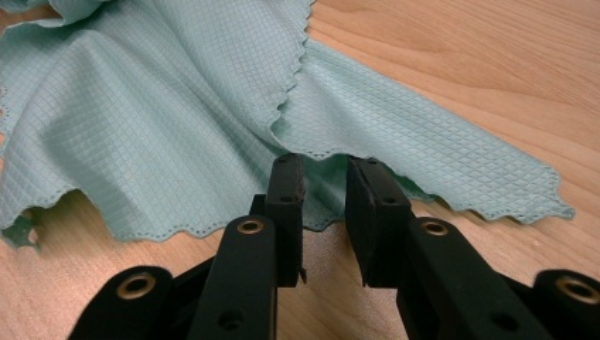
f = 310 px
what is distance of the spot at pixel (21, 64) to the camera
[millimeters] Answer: 142 millimeters
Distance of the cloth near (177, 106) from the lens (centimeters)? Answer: 12.1 centimeters
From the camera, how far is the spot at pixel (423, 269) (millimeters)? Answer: 61 millimeters
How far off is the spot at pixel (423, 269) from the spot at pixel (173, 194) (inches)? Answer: 3.0 inches
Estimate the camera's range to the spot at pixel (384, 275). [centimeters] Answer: 7.5 centimeters
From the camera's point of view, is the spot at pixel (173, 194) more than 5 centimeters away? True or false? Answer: True
